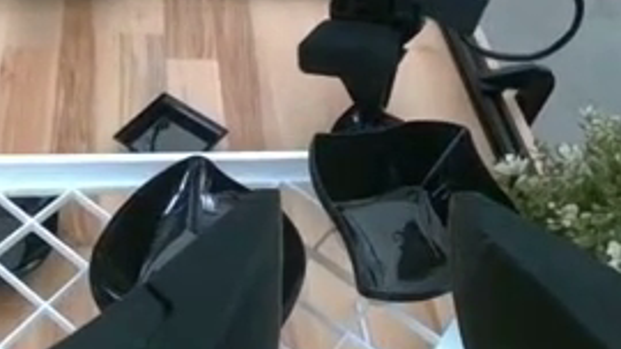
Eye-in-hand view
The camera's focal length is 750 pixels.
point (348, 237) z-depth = 33.9 centimeters
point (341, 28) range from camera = 50.7 centimeters
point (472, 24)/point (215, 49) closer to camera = point (472, 24)
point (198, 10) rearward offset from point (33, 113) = 11.1 centimeters
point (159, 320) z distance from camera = 6.9 centimeters
